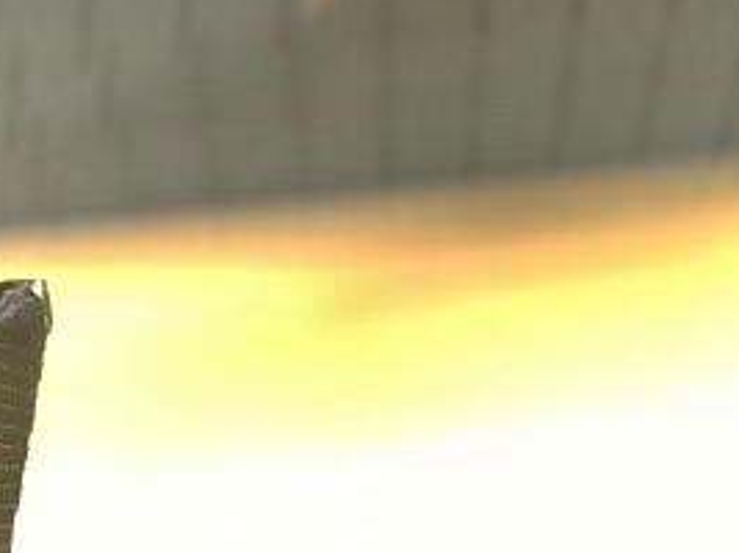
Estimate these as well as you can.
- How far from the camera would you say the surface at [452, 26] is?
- 11.1 in.
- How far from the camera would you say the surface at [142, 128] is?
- 11.8 in.
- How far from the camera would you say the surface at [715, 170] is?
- 12.5 in.
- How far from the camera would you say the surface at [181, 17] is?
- 10.7 in.
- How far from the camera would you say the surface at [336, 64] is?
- 11.4 in.
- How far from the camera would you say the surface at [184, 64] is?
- 11.2 in.
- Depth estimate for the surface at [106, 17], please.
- 10.7 in.
